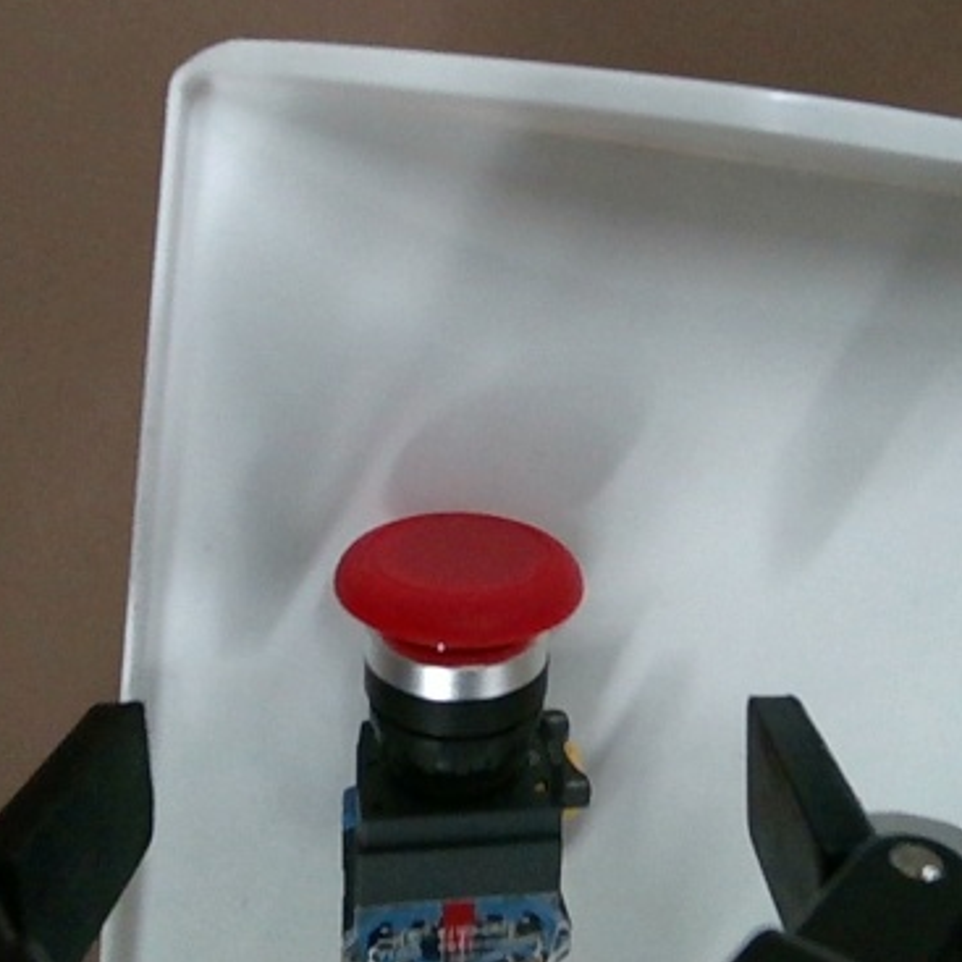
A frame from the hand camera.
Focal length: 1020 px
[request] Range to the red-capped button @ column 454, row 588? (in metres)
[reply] 0.162 metres
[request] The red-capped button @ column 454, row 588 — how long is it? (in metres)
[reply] 0.040 metres
